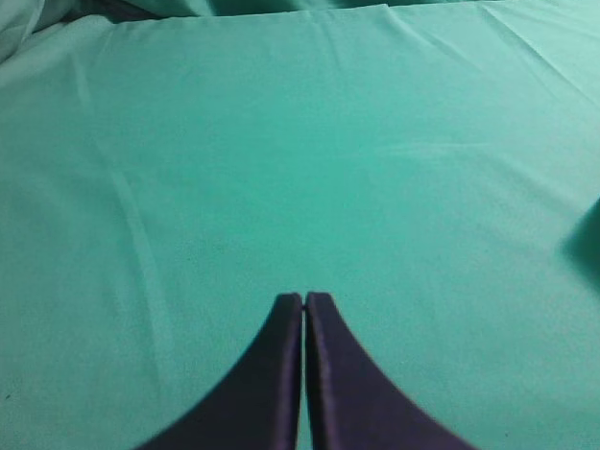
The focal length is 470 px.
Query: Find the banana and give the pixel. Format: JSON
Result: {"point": null}
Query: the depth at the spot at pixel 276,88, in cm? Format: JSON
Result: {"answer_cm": 45.4}
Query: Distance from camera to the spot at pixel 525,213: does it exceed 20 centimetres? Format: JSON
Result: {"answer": true}
